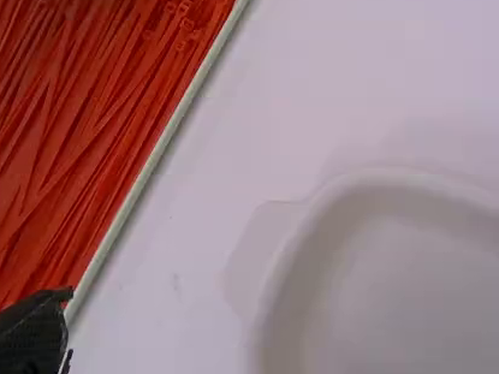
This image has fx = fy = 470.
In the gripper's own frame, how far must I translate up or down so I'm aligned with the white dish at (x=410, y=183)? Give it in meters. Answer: 0.047 m down
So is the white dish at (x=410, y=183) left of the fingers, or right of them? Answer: Right
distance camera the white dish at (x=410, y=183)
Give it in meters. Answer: 0.232 m
